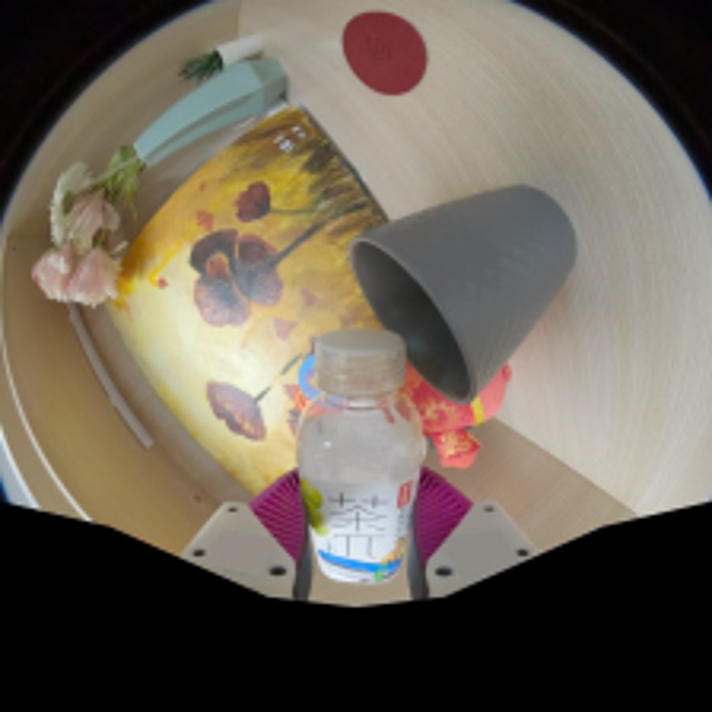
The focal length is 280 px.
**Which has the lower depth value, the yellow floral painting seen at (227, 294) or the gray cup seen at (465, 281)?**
The gray cup.

